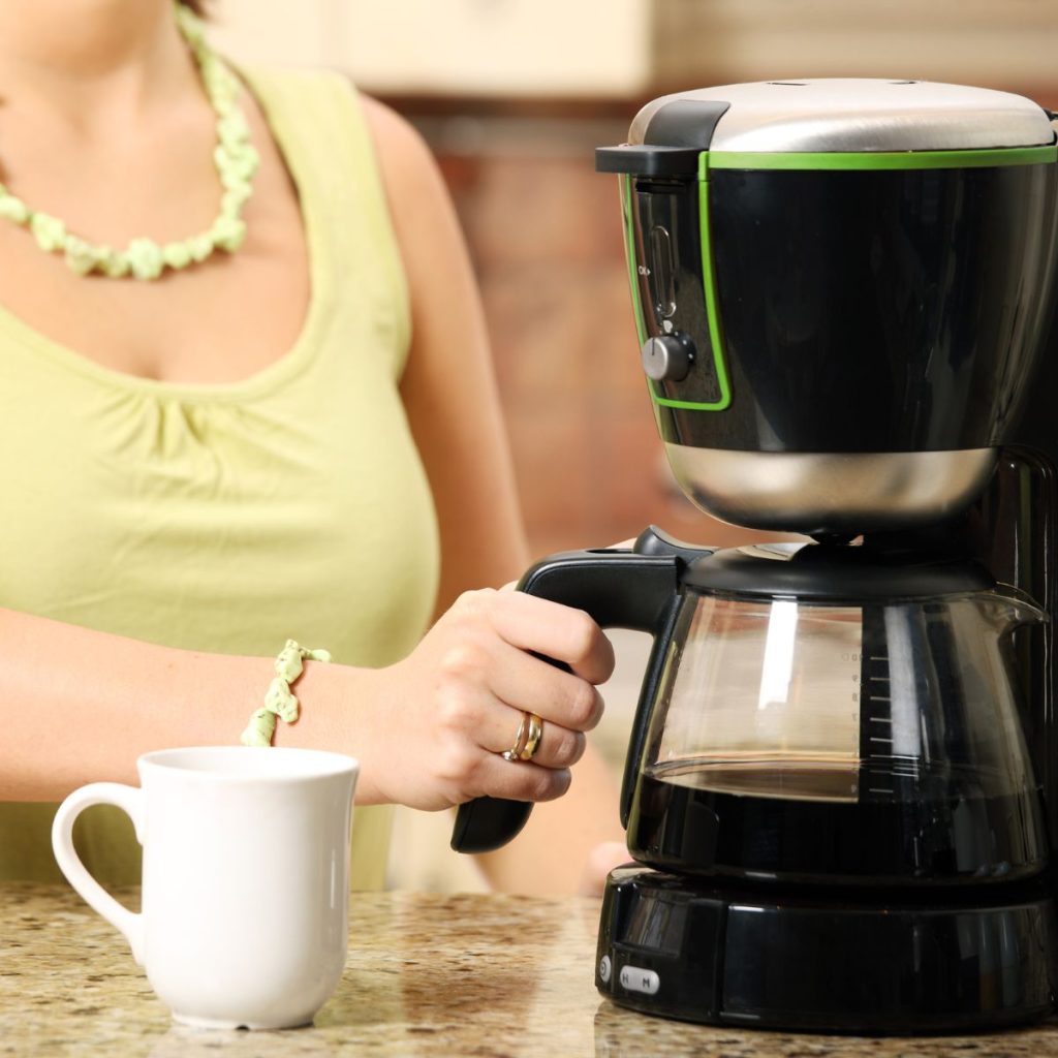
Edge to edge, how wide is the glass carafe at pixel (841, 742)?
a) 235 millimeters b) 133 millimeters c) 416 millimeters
b) 133 millimeters
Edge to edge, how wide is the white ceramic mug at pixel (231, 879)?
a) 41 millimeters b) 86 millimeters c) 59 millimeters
b) 86 millimeters
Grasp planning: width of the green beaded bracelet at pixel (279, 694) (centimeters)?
1.3 centimeters.
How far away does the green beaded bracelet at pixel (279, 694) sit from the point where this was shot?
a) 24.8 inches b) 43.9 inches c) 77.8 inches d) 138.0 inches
b) 43.9 inches
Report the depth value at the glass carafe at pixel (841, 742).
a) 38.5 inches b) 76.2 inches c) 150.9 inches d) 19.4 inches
a) 38.5 inches
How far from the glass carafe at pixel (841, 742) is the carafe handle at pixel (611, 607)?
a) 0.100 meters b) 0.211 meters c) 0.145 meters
a) 0.100 meters
